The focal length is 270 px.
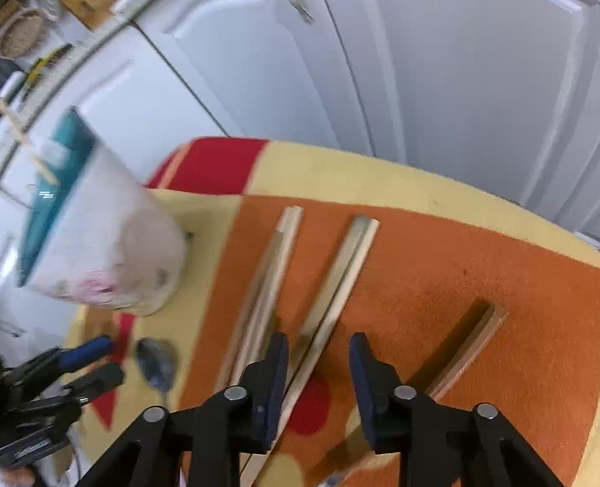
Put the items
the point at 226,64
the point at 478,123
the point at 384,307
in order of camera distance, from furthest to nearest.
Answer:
the point at 226,64, the point at 478,123, the point at 384,307

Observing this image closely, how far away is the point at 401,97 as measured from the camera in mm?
407

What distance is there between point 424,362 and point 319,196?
0.123 meters

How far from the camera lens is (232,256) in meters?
0.190

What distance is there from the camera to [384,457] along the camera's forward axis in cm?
9.7

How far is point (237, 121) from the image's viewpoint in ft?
2.302

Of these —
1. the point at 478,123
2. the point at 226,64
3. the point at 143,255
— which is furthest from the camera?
the point at 226,64

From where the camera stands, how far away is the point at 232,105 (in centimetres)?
64.0

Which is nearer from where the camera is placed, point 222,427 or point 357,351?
point 222,427

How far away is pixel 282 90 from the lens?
52.3cm

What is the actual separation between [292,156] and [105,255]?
0.156 meters

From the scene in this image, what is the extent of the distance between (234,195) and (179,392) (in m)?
0.159

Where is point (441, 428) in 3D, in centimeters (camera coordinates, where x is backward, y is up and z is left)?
(-5.4, -4.9, -3.8)

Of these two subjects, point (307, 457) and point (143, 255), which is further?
point (143, 255)

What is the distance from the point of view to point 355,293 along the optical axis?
0.144 m

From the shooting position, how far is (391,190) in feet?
0.537

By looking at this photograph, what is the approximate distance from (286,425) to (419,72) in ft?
1.551

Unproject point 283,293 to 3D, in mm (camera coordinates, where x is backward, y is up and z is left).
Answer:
(-159, -30, 10)

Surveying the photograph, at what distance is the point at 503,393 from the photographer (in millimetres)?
89

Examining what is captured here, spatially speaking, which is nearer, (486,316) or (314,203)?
(486,316)

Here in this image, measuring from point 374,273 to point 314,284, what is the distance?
0.035m

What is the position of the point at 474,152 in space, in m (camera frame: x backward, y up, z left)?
(-0.420, 0.184, -0.325)

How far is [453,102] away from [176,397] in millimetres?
522
